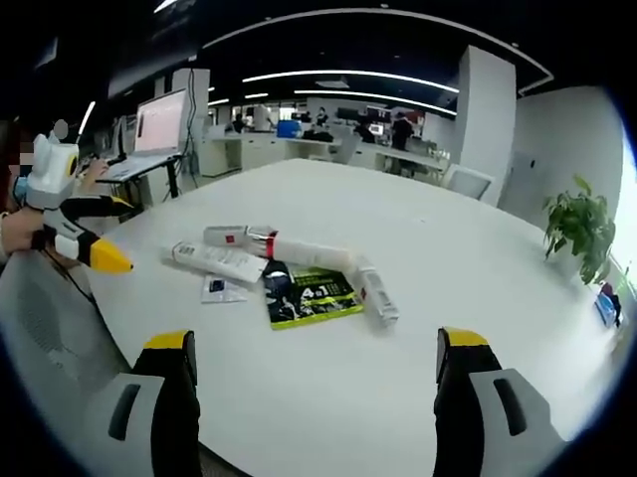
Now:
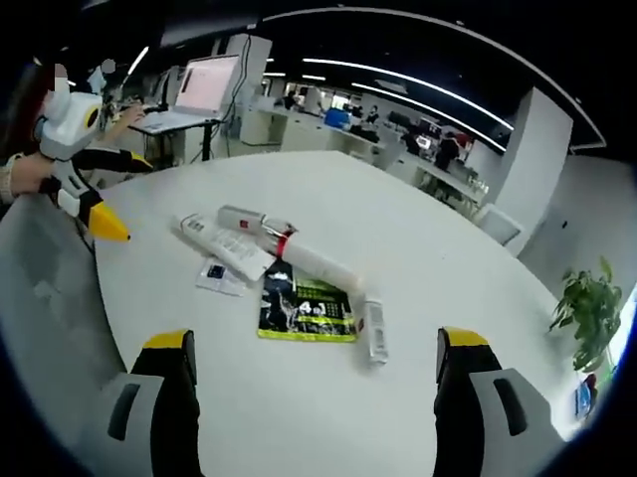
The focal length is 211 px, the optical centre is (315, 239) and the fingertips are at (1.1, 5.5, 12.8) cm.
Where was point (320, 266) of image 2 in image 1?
[310, 253]
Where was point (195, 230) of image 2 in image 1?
[187, 254]
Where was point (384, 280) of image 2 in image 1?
[373, 253]
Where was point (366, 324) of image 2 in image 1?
[368, 290]
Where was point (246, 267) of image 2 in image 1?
[243, 273]
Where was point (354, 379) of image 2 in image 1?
[369, 342]
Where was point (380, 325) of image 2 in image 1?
[381, 287]
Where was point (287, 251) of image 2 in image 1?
[276, 250]
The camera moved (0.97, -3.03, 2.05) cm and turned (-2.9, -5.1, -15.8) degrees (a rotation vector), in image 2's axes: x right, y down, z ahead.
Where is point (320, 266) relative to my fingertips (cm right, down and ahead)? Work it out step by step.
Match in image 1: (310, 253)
Lens distortion: small
Without the rotation = (310, 253) rotated by (2.9, 5.1, 15.8) degrees = (326, 243)
Disparity in y = 243 - 266 = -23 px
Pixels from centre = 243 - 239 = 4 px
Depth = (focal length × move down - pixels from centre × move ahead) / disparity = (211 × (-3.03) - 4 × 2.05) / (-23) = (-639.33 - 8.2) / (-23) = -647.53 / (-23) = 28.2 cm
Right of the camera = (x - centre x) × depth / focal length = (320 - 315) × 28.2 / 211 = 0.7 cm
Down from the camera = (y - centre y) × depth / focal length = (266 - 239) × 28.2 / 211 = 3.6 cm
Offset = (right, down, depth) - fingertips = (0.7, 3.6, 28.2) - (1.1, 5.5, 12.8) = (-0.4, -1.9, 15.4) cm
Between the fingers? no
